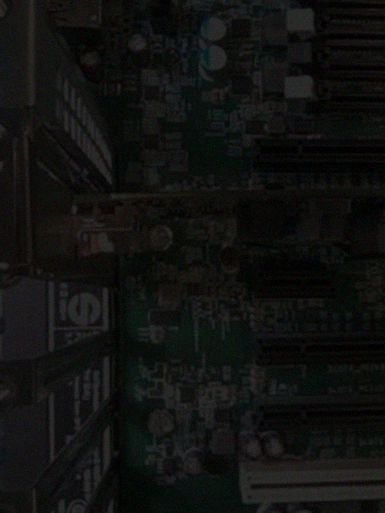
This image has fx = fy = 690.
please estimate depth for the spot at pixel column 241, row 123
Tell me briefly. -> Its depth is about 8.8 in.
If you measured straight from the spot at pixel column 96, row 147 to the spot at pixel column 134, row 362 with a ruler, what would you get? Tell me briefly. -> They're about 3.0 in apart.
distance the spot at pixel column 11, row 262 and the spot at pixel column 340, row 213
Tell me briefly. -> ~3.0 in
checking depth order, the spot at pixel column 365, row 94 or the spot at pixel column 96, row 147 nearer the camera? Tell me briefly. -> The spot at pixel column 96, row 147 is the nearer one.
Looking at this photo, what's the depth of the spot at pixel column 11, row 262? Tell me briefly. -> The depth is 4.4 in.
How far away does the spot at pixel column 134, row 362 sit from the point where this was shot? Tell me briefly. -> About 8.7 in from the camera.
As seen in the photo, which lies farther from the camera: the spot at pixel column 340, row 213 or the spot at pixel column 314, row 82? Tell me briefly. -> I'd go with the spot at pixel column 314, row 82.
